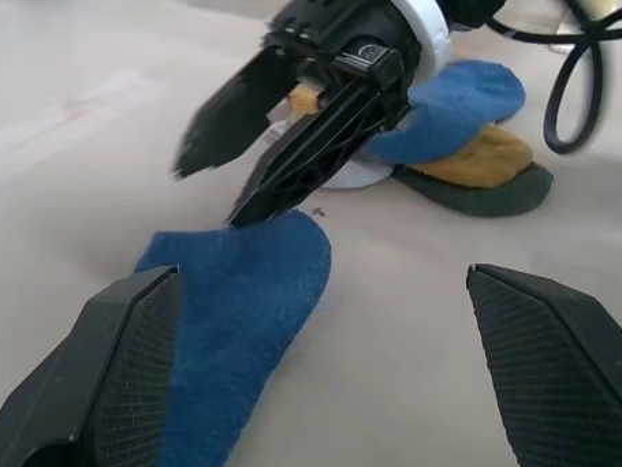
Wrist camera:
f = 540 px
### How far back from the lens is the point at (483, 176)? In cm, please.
30.6 centimetres

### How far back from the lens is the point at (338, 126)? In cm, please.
20.4 centimetres

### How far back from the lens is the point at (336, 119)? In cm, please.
20.4 centimetres

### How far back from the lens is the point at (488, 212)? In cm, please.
29.5 centimetres

